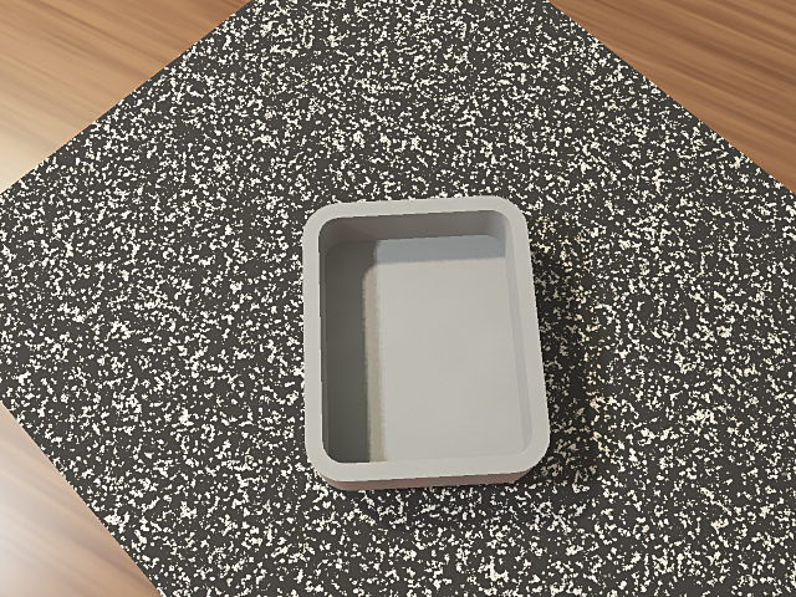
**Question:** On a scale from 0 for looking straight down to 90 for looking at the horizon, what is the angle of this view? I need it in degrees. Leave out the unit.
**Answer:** 19

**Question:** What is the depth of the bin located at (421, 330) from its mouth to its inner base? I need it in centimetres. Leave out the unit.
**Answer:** 2.1

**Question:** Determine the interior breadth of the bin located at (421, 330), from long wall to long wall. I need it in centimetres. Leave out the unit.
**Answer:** 6.3

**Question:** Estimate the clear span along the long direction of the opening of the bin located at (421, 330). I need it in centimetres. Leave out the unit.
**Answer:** 8.0

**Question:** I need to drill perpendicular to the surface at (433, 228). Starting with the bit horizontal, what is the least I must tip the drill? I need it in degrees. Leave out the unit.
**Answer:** 0

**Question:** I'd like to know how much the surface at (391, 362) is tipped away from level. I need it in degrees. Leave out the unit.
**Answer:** 0

